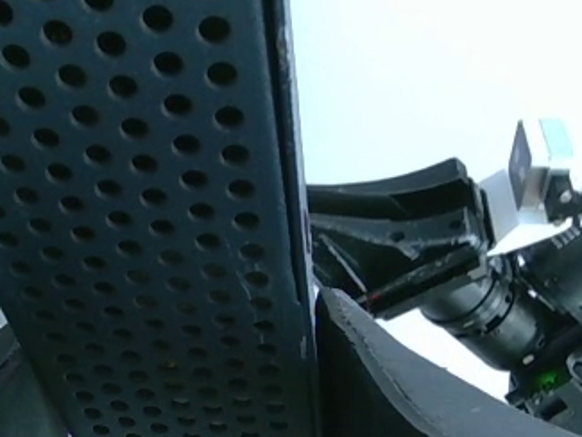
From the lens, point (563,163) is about 40.0 cm away.
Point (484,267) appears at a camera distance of 42.0 cm.
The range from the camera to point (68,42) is 6.6 cm.
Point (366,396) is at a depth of 9.6 cm.
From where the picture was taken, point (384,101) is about 94.9 cm away.
